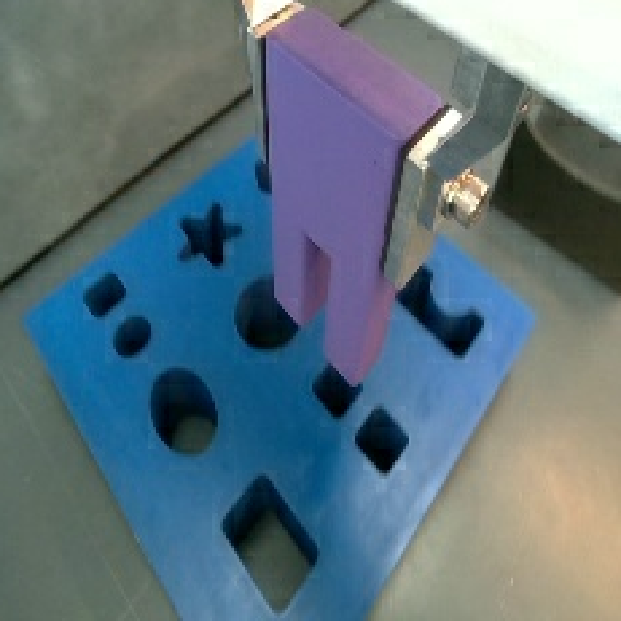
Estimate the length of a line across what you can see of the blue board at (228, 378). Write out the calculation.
Physical span ≈ 23.6 cm
Edge pixels: (68, 285), (433, 498)
Span in the image = √((433 − 68)² + (498 − 285)²) = 423 px
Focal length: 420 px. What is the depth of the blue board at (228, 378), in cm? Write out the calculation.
Distance = focal length × physical span ÷ span in the image = 420 × 23.6 ÷ 423 = 23.4 cm
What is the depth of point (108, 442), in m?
0.220
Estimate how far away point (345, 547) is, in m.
0.198
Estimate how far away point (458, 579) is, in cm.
23.6
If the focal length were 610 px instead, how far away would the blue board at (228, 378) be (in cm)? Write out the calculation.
Distance = focal length × physical span ÷ span in the image = 610 × 23.6 ÷ 423 = 34.0 cm
